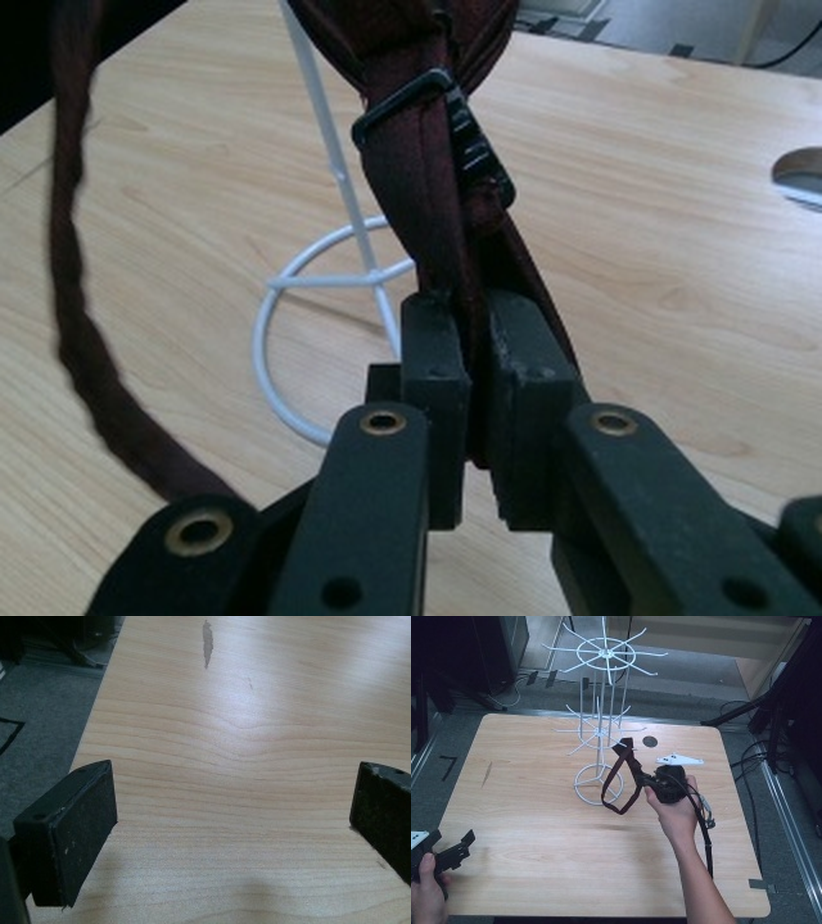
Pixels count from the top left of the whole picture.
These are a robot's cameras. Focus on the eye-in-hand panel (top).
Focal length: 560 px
Would you say the dark red strap at (x=461, y=216) or the spot at (x=535, y=90) is farther from the camera? Tell me briefly.
Answer: The spot at (x=535, y=90) sits farther back.
Please tell me whether the spot at (x=663, y=440) or the spot at (x=301, y=90) is farther from the camera. Tell me briefly.
Answer: My answer is the spot at (x=301, y=90).
the camera and the spot at (x=6, y=278) less than 0.5 metres apart? Write 1 for yes and 0 for no.
Answer: 1
Would you say the spot at (x=733, y=111) or the spot at (x=569, y=542) is farther from the camera? Tell me briefly.
Answer: The farther one is the spot at (x=733, y=111).
Is distance camera to the spot at (x=373, y=272) smaller than 0.1 metres? Write 1 for yes and 0 for no.
Answer: 0
Say how far the spot at (x=569, y=542) is from the dark red strap at (x=461, y=216). Tell me briefly.
Answer: I'd say 0.054 metres.
The spot at (x=373, y=272) from the spot at (x=535, y=90), distance? Tell me briefly.
Answer: About 0.184 metres apart.
